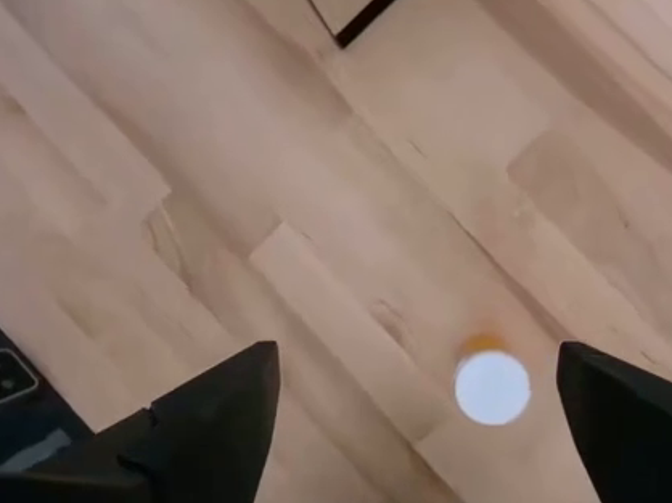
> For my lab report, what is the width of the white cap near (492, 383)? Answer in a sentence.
The estimated width of the white cap near (492, 383) is 0.043 meters.
